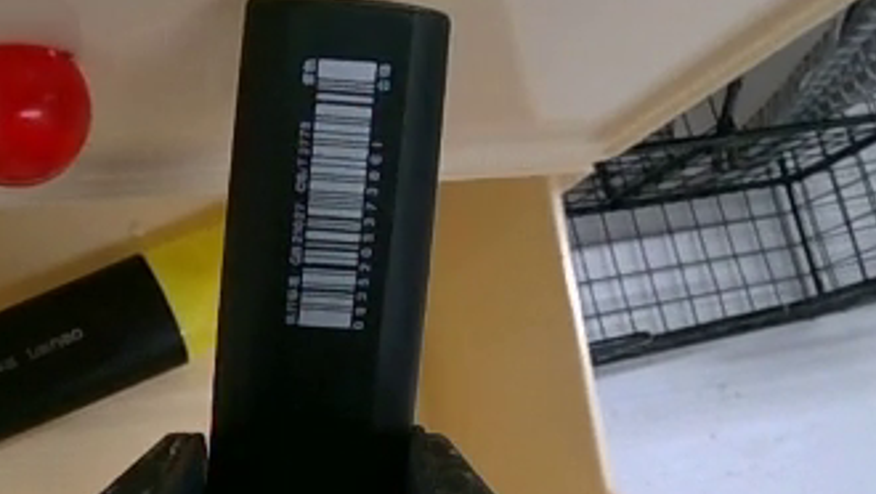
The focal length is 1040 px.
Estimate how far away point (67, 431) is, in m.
0.230
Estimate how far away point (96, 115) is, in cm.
14.3
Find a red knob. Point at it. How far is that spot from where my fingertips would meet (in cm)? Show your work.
Where the fingertips would meet: at (300, 455), depth: about 14.9 cm
Red knob: at (11, 107), depth: about 12.4 cm
Forward = object depth - fingertip depth = 12.4 - 14.9 = -2.5 cm
Right of the fingertips: about -3.4 cm
Down from the fingertips: about -4.4 cm
Total distance = sqrt(forward^2 + right^2 + down^2) = sqrt((-2.5)^2 + (-3.4)^2 + (-4.4)^2) = 6.1 cm
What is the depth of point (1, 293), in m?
0.232
